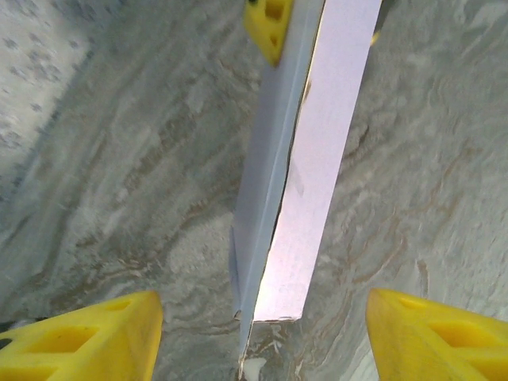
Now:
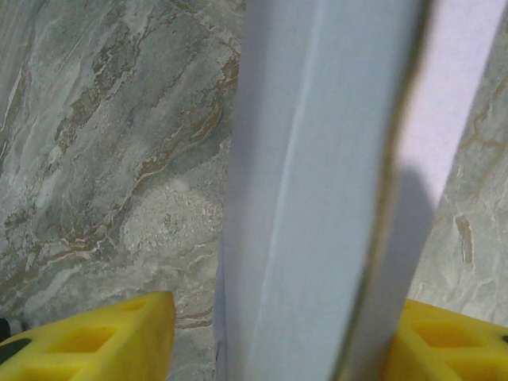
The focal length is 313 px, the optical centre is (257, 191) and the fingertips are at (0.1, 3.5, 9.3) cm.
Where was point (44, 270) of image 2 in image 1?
[103, 283]
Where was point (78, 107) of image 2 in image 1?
[145, 161]
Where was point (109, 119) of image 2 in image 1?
[168, 172]
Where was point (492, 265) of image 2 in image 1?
[442, 297]
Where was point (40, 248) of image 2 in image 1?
[102, 265]
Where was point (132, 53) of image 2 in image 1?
[190, 126]
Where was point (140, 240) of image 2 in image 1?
[182, 264]
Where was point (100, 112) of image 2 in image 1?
[161, 166]
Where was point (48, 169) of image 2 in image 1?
[115, 205]
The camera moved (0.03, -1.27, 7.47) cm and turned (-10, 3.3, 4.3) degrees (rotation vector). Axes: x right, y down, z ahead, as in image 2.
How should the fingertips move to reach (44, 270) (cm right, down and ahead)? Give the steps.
In image 1: (103, 283)
Lens distortion: small
Without the rotation = (103, 283) rotated by (10, -3.3, -4.3) degrees = (92, 240)
Parallax in x = 92 - 44 = 48 px
Pixels from centre = 92 - 257 = -165 px
Depth = (focal length * move right - pixels from centre * move ahead) / parallax = (313 * 0.03 - (-165) * 7.47) / 48 = (9.39 - (-1232.55)) / 48 = 1241.94 / 48 = 25.9 cm
Right of the camera: about -17.9 cm
Down from the camera: about 6.6 cm
From the fingertips = (right, down, depth) - fingertips = (-17.9, 6.6, 25.9) - (0.1, 3.5, 9.3) = (-18.0, 3.1, 16.6) cm
Would closing now pinch that exact spot? no
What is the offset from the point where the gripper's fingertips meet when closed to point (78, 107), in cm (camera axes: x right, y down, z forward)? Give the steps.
In image 1: (145, 161)
Lens distortion: small
Without the rotation = (145, 161) rotated by (10, -3.3, -4.3) degrees = (116, 113)
Parallax in x = 116 - 78 = 38 px
Pixels from centre = 116 - 257 = -141 px
Depth = (focal length * move right - pixels from centre * move ahead) / parallax = (313 * 0.03 - (-141) * 7.47) / 38 = (9.39 - (-1053.27)) / 38 = 1062.66 / 38 = 28.0 cm
Right of the camera: about -16.3 cm
Down from the camera: about -7.5 cm
From the fingertips = (right, down, depth) - fingertips = (-16.3, -7.5, 28.0) - (0.1, 3.5, 9.3) = (-16.4, -11.0, 18.7) cm
Would closing now pinch that exact spot? no
